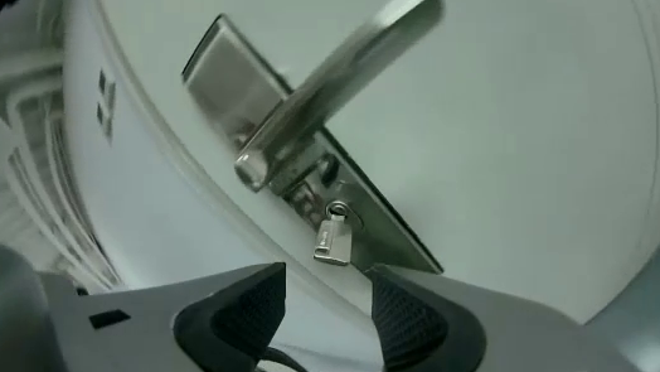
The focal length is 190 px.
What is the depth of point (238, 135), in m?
0.150
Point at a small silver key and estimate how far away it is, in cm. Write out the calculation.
Location: (334, 235)
Edge pixels: (316, 237), (351, 241)
Span in the image = √((351 − 316)² + (241 − 237)²) = 35 px
True span ≈ 2.5 cm
Distance = focal length × true span / span in the image = 190 × 2.5 / 35 = 13.6 cm
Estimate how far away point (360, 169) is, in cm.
15.1
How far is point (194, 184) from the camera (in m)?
0.280
